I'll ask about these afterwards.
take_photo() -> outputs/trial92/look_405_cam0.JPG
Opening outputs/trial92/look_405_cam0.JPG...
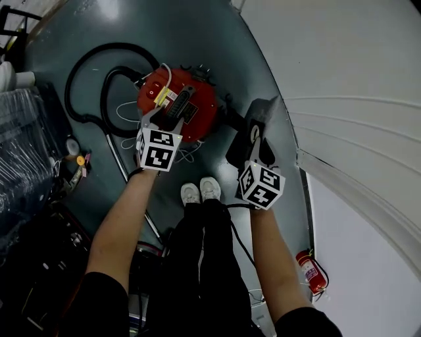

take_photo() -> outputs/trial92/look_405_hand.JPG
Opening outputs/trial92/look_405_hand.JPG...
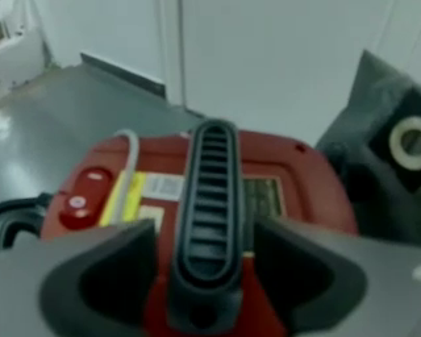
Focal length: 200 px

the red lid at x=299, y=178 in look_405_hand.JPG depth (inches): 6.0
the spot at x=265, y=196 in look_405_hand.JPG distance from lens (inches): 5.8
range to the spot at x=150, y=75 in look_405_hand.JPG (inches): 33.5
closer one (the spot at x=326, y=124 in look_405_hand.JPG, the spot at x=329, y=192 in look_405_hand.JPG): spot at x=329, y=192 in look_405_hand.JPG
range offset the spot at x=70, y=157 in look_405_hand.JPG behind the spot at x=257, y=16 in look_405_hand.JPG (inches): 10.0
